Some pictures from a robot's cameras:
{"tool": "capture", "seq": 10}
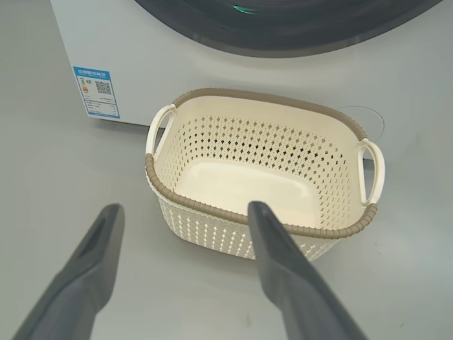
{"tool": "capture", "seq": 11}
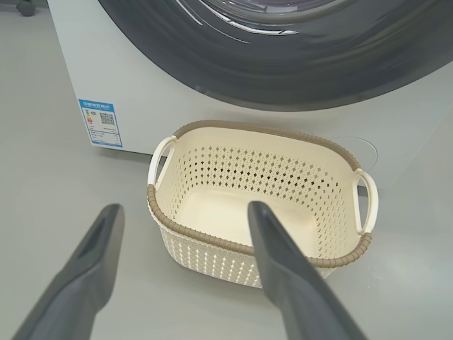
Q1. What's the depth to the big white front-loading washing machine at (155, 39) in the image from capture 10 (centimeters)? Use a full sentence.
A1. The big white front-loading washing machine at (155, 39) in the image from capture 10 sits about 44.8 centimeters away.

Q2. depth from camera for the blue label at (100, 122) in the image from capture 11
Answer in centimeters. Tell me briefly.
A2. Depth: 56.1 centimeters.

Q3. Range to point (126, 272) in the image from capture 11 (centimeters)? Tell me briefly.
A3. I'd estimate 47.1 centimeters.

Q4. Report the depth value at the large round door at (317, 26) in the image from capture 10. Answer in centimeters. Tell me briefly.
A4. 37.7 centimeters, roughly.

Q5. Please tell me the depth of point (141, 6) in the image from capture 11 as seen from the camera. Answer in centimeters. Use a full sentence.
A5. The camera is 37.5 centimeters from point (141, 6) in the image from capture 11.

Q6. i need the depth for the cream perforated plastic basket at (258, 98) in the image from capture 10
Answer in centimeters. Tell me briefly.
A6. 49.5 centimeters.

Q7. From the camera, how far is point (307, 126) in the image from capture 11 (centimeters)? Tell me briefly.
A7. The depth is 52.1 centimeters.

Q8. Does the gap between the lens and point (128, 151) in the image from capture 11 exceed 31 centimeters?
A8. yes

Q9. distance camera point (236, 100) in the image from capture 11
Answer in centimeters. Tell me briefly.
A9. Close to 40.4 centimeters.

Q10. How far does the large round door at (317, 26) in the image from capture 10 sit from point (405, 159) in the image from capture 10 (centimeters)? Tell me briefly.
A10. Around 39.8 centimeters, point to point.

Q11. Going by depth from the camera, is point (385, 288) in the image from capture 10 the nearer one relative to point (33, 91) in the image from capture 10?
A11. yes

